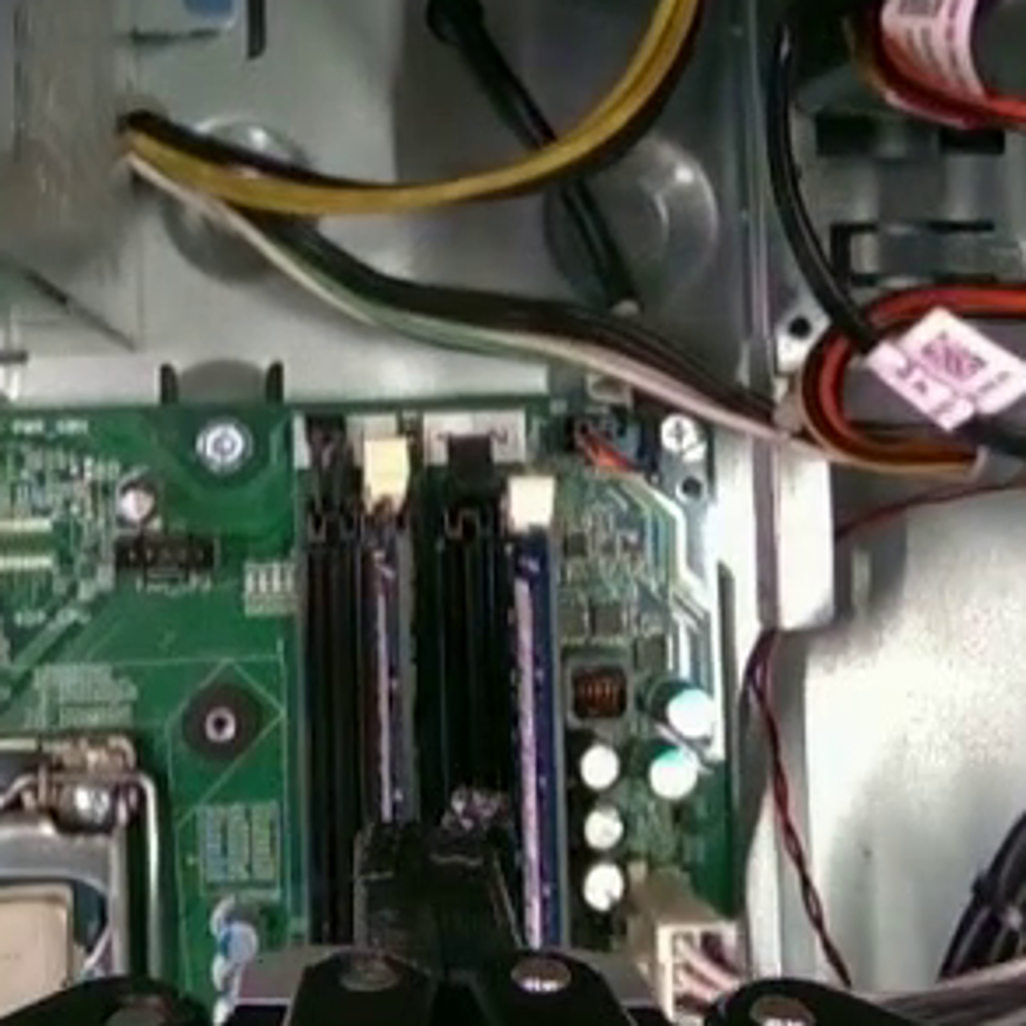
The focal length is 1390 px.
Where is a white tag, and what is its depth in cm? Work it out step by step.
Position in the image: (943, 369)
Edges: (901, 339), (1006, 409)
Size in the image = sqrt((1006 - 901)^2 + (409 - 339)^2) = 126 px
Physical size ≈ 1.3 cm
Distance = focal length * physical size / size in the image = 1390 * 1.3 / 126 = 14.3 cm
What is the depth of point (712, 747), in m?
0.22
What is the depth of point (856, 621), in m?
0.24
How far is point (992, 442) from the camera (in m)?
0.16
